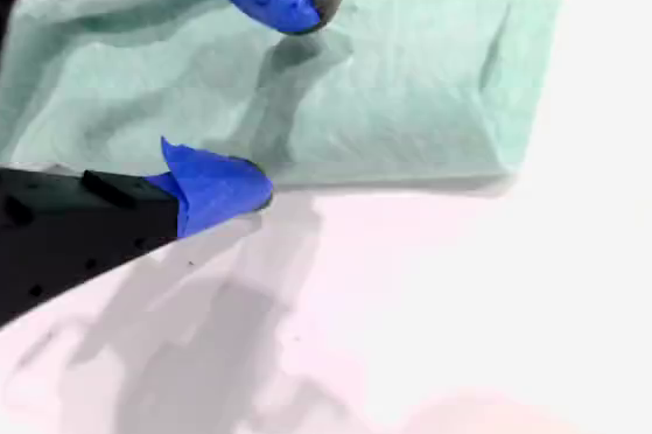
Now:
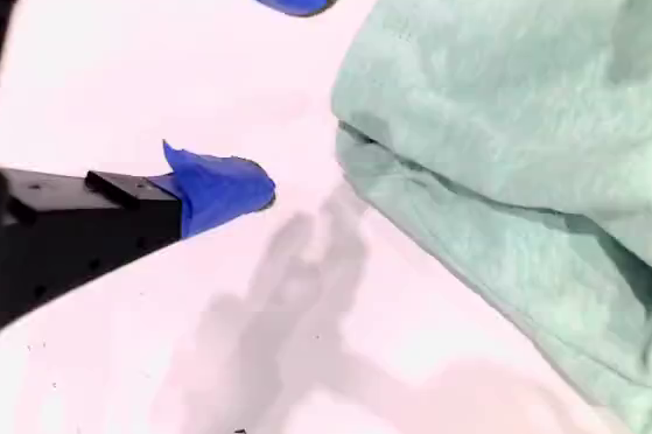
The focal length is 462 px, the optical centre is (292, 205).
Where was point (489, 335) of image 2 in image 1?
[88, 302]
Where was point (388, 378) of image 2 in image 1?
[32, 367]
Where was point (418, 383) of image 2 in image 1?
[50, 362]
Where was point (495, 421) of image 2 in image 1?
[96, 369]
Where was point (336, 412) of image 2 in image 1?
out of view
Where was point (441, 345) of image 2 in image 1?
[62, 323]
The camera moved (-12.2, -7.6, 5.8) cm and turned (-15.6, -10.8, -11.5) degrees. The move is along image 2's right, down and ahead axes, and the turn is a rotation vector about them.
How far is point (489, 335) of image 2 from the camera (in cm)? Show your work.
In image 1: (88, 302)
Lens distortion: small
Without the rotation = (88, 302) rotated by (15.6, 10.8, 11.5) degrees = (185, 142)
Shift in x = 185 − 489 = -304 px
Pixels from centre = 185 − 292 = -107 px
Depth = (focal length × move right − pixels from centre × move ahead) ÷ shift = (462 × (-12.2) − (-107) × 5.8) ÷ (-304) = (-5636.4 − (-620.6)) ÷ (-304) = -5015.8 ÷ (-304) = 16.5 cm
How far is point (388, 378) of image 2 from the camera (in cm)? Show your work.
In image 1: (32, 367)
Lens distortion: small
Without the rotation = (32, 367) rotated by (15.6, 10.8, 11.5) degrees = (133, 189)
Shift in x = 133 − 388 = -255 px
Pixels from centre = 133 − 292 = -159 px
Depth = (focal length × move right − pixels from centre × move ahead) ÷ shift = (462 × (-12.2) − (-159) × 5.8) ÷ (-255) = (-5636.4 − (-922.2)) ÷ (-255) = -4714.2 ÷ (-255) = 18.5 cm
